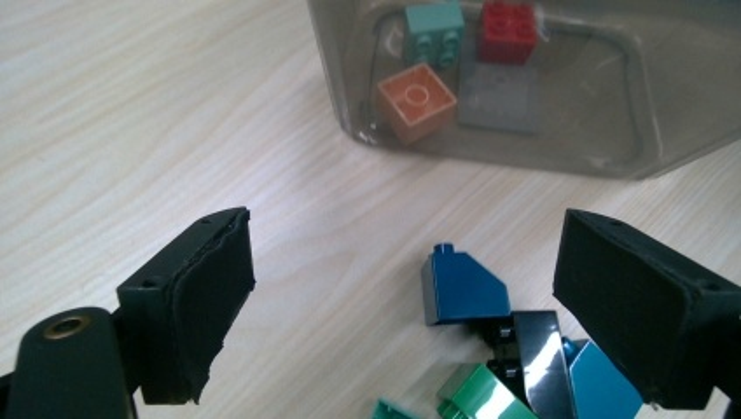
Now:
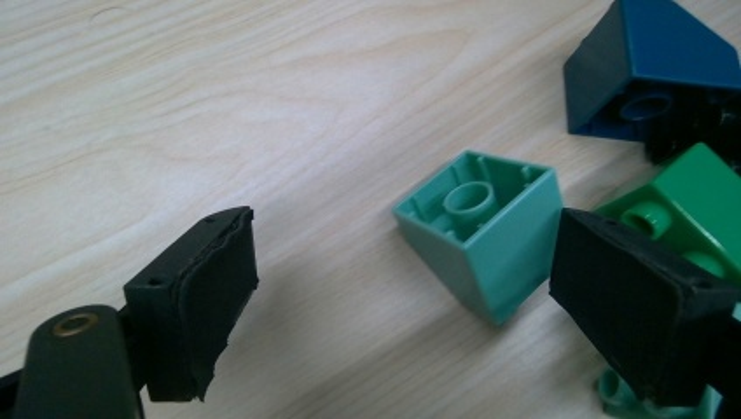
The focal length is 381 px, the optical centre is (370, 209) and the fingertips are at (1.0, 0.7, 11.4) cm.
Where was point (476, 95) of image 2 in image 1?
[360, 305]
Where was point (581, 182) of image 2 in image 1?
[436, 363]
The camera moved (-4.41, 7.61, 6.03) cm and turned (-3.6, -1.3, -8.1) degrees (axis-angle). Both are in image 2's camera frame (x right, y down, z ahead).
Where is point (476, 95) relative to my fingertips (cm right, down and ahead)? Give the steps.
Same point in image 1: (360, 305)
Lens distortion: small
Corrected for the turn = (360, 305) rotated by (3.6, 1.3, 8.1) degrees = (357, 278)
Parallax in y = 278 − 95 = 183 px
Pixels from centre = 278 − 209 = 69 px
Depth = (focal length × move down − pixels from centre × move ahead) / parallax = (381 × 7.61 − 69 × 6.03) / 183 = (2899.41 − 416.07) / 183 = 2483.34 / 183 = 13.6 cm
Right of the camera = (x − centre x) × depth / focal length = (476 − 370) × 13.6 / 381 = 3.8 cm
Down from the camera = (y − centre y) × depth / focal length = (95 − 209) × 13.6 / 381 = -4.1 cm
Offset = (right, down, depth) − fingertips = (3.8, -4.1, 13.6) − (1.0, 0.7, 11.4) = (2.8, -4.8, 2.2) cm
Between the fingers? no
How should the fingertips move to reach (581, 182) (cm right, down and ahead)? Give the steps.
Same point in image 1: (436, 363)
Lens distortion: small
Corrected for the turn = (436, 363) rotated by (3.6, 1.3, 8.1) degrees = (423, 344)
Parallax in y = 344 − 182 = 162 px
Pixels from centre = 344 − 209 = 135 px
Depth = (focal length × move down − pixels from centre × move ahead) / parallax = (381 × 7.61 − 135 × 6.03) / 162 = (2899.41 − 814.05) / 162 = 2085.36 / 162 = 12.9 cm
Right of the camera = (x − centre x) × depth / focal length = (581 − 370) × 12.9 / 381 = 7.1 cm
Down from the camera = (y − centre y) × depth / focal length = (182 − 209) × 12.9 / 381 = -0.9 cm
Offset = (right, down, depth) − fingertips = (7.1, -0.9, 12.9) − (1.0, 0.7, 11.4) = (6.1, -1.6, 1.5) cm
Between the fingers? no
